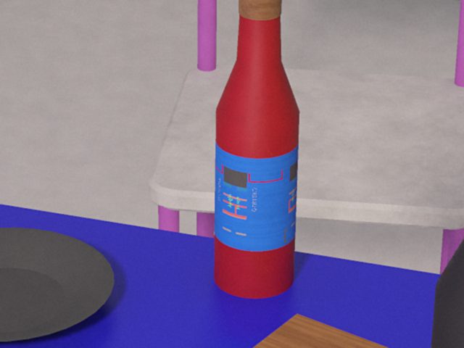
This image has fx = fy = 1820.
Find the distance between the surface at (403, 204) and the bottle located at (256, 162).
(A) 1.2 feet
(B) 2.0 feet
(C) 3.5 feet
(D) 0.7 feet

C

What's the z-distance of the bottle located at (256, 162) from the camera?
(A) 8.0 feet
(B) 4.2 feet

B

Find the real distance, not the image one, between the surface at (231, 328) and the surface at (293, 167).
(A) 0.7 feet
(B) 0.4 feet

B

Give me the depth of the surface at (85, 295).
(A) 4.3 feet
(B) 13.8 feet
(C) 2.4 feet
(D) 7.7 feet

A

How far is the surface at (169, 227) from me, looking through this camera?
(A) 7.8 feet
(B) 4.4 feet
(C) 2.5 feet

A

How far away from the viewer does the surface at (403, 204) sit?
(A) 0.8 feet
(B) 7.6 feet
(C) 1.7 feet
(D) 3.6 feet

B

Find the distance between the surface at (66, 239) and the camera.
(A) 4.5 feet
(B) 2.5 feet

A

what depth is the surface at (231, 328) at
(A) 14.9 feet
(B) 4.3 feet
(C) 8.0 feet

B

